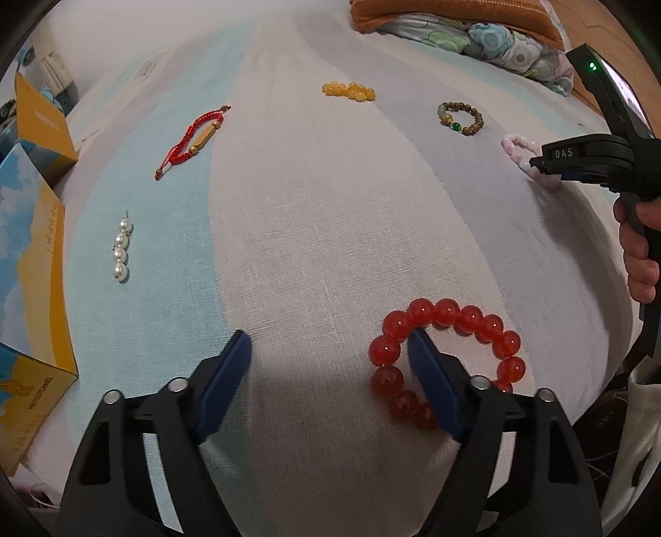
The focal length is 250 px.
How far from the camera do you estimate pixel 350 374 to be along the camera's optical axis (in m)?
0.10

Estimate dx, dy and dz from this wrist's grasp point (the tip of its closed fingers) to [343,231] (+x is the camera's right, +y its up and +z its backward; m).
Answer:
(0.008, 0.056, -0.004)

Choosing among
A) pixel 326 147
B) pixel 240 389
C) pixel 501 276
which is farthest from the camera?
pixel 326 147

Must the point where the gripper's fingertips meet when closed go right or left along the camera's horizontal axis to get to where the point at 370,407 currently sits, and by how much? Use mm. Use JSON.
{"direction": "right", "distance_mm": 18}

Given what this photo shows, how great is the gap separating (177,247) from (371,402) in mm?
134

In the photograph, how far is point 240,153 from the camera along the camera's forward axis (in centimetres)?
16.8

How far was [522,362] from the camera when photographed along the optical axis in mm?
95

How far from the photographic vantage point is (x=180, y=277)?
125mm

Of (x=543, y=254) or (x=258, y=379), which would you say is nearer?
(x=258, y=379)

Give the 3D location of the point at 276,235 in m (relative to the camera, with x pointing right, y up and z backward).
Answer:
(-0.028, 0.020, -0.134)

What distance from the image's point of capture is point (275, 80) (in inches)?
10.13

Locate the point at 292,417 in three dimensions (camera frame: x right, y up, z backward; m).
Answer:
(-0.015, -0.061, -0.094)

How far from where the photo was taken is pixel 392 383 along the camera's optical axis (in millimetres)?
96

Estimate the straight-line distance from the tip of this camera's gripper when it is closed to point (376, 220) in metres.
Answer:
0.07

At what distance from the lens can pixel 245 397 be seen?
0.10m

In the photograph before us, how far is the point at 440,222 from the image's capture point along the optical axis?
137 mm

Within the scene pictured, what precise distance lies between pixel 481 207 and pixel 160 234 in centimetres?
21.2

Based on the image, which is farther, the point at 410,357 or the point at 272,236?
the point at 272,236

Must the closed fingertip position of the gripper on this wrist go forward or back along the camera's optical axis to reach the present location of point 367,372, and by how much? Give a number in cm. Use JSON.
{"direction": "back", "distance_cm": 2.8}

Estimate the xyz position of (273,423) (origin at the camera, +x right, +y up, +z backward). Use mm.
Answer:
(-23, -65, -93)

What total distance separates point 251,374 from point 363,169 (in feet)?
0.45

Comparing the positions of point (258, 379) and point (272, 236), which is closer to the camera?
point (258, 379)

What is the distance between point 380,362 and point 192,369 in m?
0.09

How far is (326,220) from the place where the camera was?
0.14 m

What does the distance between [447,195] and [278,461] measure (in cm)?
17.5

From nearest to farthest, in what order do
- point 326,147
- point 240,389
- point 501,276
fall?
point 240,389
point 501,276
point 326,147

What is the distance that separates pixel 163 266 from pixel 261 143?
0.378ft
